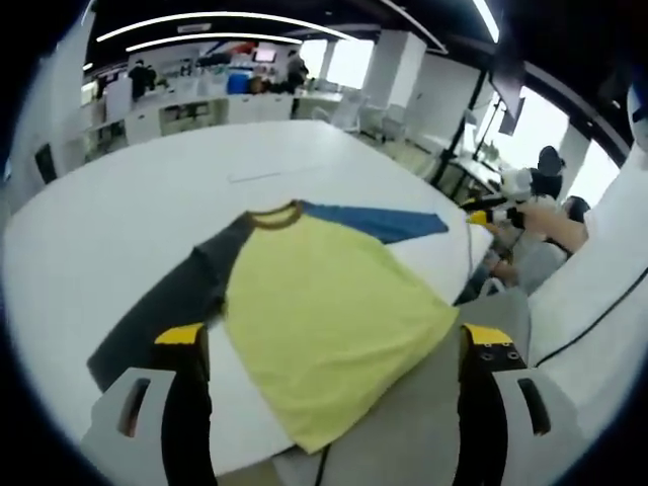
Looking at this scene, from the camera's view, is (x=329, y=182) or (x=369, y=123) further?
(x=369, y=123)

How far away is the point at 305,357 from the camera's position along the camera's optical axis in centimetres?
25.9

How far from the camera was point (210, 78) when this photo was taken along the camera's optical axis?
1.520m

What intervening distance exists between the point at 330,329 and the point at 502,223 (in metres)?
0.427

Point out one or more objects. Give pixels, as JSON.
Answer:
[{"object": "white table", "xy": [122, 203]}]

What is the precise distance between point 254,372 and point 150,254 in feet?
0.967

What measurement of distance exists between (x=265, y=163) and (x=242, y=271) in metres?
0.430

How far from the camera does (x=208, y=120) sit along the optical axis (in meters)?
2.964

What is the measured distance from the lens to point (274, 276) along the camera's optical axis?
1.142ft

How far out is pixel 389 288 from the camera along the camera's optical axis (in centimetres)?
38.7

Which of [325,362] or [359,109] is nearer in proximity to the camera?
[325,362]

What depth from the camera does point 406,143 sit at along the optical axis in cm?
469.7

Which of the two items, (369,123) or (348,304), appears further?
(369,123)

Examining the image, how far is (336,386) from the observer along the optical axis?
0.237 meters

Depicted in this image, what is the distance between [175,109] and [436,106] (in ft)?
18.368

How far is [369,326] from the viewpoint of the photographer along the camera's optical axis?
1.046ft

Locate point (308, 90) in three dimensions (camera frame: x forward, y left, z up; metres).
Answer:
(3.090, 0.424, 2.541)

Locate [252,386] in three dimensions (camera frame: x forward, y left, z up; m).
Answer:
(0.212, 0.102, -0.190)
